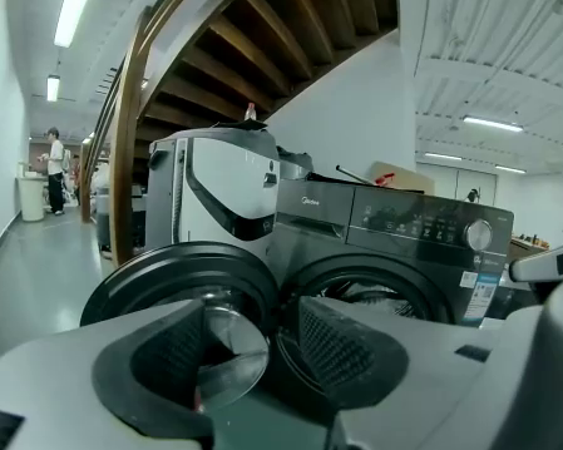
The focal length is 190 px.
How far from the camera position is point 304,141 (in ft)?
6.439

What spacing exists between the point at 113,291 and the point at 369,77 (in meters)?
2.459

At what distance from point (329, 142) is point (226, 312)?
6.341ft

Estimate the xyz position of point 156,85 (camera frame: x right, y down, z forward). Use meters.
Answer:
(-0.879, -1.008, 0.975)

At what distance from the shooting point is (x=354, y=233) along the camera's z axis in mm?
445

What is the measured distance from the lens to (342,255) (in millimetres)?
467

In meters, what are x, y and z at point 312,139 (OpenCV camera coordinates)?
(0.354, -0.908, 1.928)

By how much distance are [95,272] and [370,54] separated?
11.438ft

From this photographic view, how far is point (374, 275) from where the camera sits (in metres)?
0.446

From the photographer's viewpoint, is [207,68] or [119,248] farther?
[119,248]

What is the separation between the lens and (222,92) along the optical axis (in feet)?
4.759

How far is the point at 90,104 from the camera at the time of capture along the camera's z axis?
2214 mm

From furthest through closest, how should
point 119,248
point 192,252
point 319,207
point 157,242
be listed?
point 119,248
point 157,242
point 319,207
point 192,252

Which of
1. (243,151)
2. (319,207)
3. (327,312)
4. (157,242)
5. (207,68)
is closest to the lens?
(327,312)

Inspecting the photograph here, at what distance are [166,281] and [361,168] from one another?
1.954 meters

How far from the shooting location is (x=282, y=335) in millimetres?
588

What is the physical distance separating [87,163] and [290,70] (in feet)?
10.473

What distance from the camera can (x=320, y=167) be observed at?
77.45 inches

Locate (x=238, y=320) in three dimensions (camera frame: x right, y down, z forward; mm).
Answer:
(-86, 206, 380)

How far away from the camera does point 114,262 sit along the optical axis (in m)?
1.307

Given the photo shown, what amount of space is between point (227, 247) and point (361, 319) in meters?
0.367

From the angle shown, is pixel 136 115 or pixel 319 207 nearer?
pixel 319 207

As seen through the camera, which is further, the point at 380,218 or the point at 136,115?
the point at 136,115
